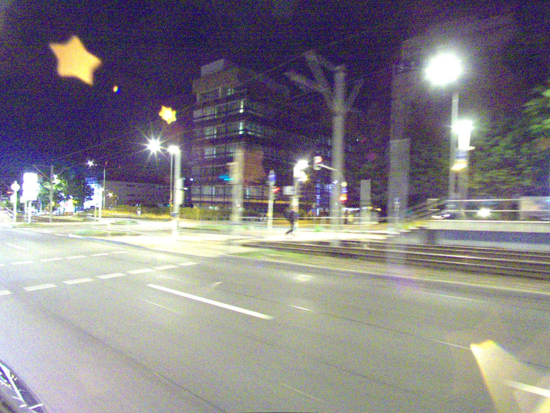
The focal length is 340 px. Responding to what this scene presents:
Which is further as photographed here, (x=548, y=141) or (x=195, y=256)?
(x=548, y=141)

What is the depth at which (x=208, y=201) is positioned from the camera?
68.4 m

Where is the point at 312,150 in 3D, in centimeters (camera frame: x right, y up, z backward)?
(862, 1266, -7911)

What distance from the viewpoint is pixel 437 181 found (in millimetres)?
36294

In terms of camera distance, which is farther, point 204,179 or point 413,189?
point 204,179

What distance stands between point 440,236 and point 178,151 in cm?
1217

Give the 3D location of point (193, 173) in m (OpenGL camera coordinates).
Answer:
(-16.89, 6.74, -71.64)

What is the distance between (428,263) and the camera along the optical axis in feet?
29.3

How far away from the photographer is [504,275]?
7.50 metres

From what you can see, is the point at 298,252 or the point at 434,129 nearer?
the point at 298,252

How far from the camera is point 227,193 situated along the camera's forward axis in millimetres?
64897

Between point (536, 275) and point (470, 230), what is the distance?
6.83m

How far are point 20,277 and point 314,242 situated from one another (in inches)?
438

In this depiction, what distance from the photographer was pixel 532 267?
8.60 m

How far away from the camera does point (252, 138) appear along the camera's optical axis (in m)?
62.9

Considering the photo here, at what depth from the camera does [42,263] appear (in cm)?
972

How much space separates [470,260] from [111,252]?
37.7 feet

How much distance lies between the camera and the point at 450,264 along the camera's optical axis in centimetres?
859

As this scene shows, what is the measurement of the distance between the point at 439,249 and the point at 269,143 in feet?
183

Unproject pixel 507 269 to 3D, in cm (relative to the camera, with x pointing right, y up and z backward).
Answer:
(531, -141, -778)

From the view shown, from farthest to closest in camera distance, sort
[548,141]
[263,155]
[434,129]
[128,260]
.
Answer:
[263,155], [434,129], [548,141], [128,260]

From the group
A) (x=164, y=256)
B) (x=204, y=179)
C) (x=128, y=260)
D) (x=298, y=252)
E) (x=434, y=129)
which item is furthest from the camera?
(x=204, y=179)

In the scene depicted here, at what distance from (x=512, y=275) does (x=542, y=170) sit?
87.2 feet
